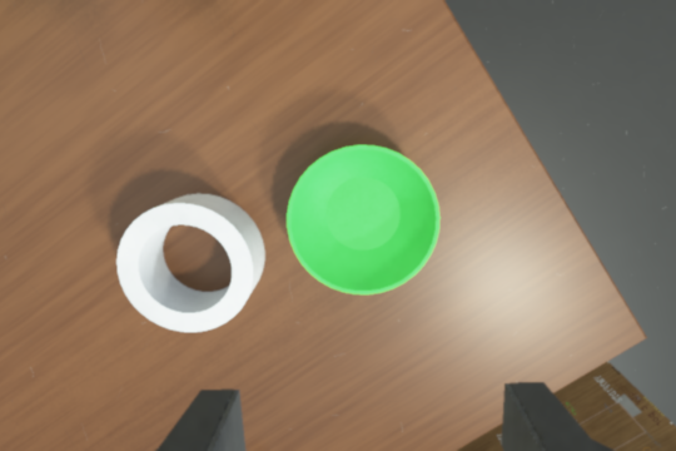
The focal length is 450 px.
### Distance the end effector must still advance to draw even with the bowl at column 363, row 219 in metres?
~0.293 m

### If the end effector travels 0.6 m straight along where it's pointed, does it stop short of the roll of tape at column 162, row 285? Reply YES or NO.
NO

### How far is it from the fingertips to the spot at column 263, row 172 in metres?
~0.311 m

